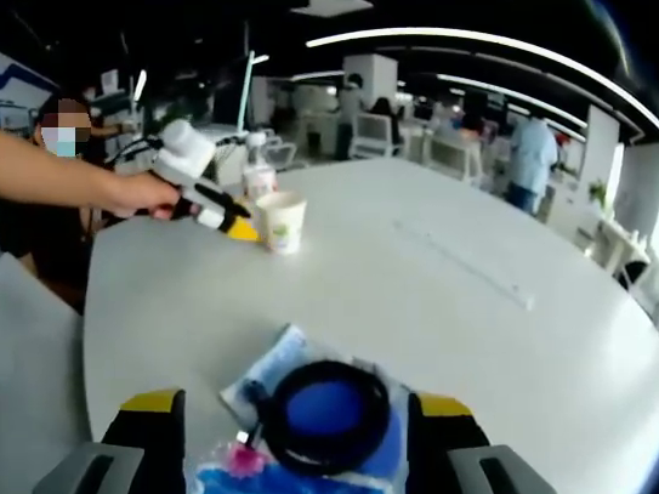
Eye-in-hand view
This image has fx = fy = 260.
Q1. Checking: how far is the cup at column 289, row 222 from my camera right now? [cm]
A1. 36.6

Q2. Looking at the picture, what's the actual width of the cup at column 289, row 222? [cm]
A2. 6.3

